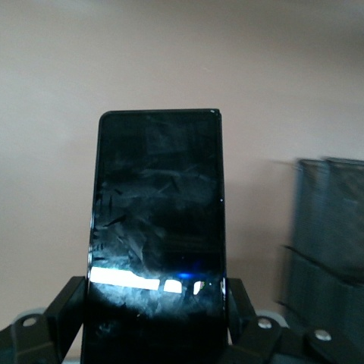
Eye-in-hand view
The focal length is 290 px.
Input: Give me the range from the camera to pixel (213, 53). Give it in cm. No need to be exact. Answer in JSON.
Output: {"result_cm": 42}
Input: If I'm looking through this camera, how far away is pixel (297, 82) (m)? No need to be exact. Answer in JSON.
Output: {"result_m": 0.45}
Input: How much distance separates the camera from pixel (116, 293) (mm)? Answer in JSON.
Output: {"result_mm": 149}
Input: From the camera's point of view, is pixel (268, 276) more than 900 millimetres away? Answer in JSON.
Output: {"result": false}
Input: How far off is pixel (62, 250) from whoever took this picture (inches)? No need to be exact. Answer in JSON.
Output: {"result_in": 16}
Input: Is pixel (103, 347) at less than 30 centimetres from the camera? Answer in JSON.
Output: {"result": true}
